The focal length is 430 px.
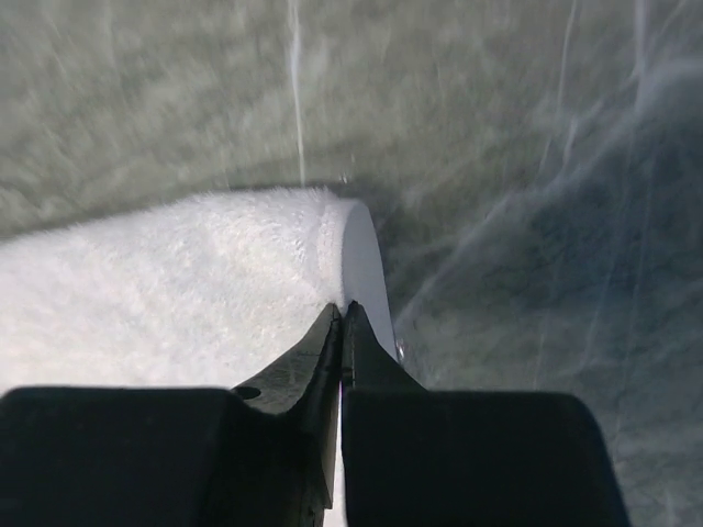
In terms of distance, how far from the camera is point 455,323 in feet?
0.560

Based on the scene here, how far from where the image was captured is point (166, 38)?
0.546 feet

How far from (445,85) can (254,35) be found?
73mm

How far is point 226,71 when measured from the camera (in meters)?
0.165

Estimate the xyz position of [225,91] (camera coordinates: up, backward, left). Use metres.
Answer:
(0.066, -0.167, 0.052)

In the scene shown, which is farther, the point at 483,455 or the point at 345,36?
the point at 345,36

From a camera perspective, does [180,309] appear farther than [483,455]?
Yes

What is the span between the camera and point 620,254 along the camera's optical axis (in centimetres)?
15.4

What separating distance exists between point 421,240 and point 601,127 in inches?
2.86

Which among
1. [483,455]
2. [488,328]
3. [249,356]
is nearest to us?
[483,455]

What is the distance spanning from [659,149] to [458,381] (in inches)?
4.35

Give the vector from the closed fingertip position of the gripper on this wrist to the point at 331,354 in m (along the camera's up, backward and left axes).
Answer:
(-0.003, 0.048, 0.001)

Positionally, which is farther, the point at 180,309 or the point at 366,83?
the point at 180,309

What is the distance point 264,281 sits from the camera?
179mm

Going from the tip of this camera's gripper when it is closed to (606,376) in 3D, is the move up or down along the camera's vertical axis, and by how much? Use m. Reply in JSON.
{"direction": "down", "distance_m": 0.025}

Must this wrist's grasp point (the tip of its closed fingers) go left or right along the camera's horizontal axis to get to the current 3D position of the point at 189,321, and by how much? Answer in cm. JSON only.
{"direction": "left", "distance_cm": 7.0}

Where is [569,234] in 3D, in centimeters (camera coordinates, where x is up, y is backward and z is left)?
(1.0, -15.5, -7.6)

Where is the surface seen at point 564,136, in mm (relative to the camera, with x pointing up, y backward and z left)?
(43, -149, -71)

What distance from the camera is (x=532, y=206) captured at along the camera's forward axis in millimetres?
156

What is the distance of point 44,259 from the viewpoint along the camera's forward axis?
0.647 ft

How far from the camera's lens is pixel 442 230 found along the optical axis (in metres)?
0.163

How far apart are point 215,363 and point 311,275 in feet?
0.211

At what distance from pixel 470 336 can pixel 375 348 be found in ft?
0.264

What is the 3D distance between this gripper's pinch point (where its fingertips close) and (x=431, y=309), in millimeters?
40

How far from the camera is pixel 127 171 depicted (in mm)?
182

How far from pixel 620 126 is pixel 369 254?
0.098m

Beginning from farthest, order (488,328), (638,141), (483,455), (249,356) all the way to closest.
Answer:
1. (249,356)
2. (488,328)
3. (638,141)
4. (483,455)
